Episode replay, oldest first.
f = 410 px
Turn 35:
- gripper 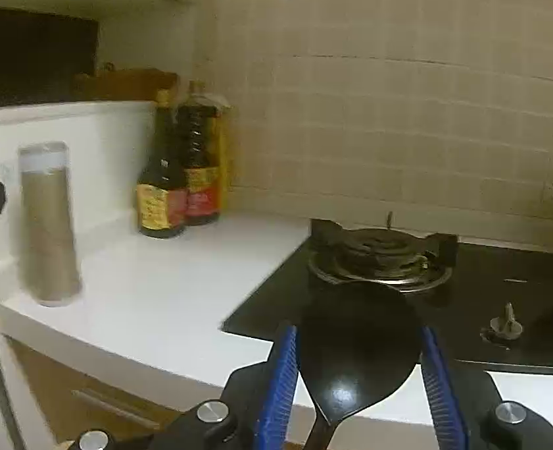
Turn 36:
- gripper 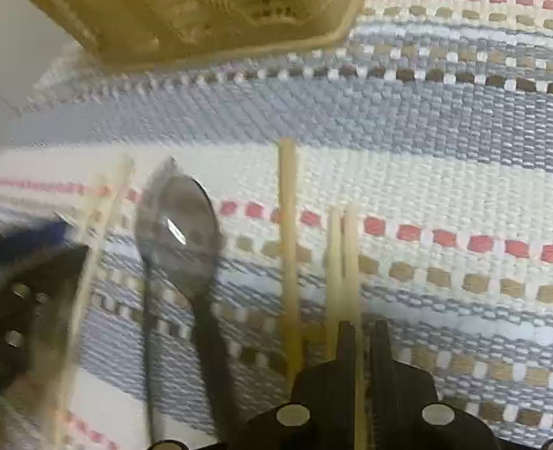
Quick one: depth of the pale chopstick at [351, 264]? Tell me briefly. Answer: 13.0 centimeters from the camera.
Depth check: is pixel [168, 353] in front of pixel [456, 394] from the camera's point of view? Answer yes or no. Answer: No
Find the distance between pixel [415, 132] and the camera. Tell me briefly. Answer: It's about 13.8 centimeters away.
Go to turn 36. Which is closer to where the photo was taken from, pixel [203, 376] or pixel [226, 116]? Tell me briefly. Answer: Pixel [203, 376] is closer.
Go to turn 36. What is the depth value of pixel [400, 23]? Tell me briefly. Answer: I'd estimate 16.2 centimeters.
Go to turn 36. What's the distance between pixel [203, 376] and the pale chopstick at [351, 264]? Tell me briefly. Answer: I'd say 6.8 centimeters.
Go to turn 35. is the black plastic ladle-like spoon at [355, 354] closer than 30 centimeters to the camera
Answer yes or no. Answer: Yes
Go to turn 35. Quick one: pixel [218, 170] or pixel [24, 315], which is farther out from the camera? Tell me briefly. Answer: pixel [218, 170]
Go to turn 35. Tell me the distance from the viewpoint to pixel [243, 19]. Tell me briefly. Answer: The camera is 84.2 centimeters from pixel [243, 19].
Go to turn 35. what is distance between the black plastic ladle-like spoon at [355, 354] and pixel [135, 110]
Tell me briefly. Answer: Around 74.0 centimeters, point to point.
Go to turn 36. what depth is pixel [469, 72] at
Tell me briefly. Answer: Its depth is about 13.8 centimeters.
